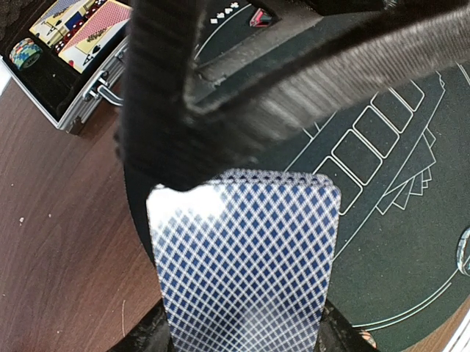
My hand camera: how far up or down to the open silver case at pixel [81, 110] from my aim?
Looks like 69 millimetres up.
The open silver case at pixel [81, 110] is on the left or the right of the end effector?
Left, that's it.
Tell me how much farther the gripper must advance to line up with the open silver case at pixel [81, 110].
Close to 149 millimetres.
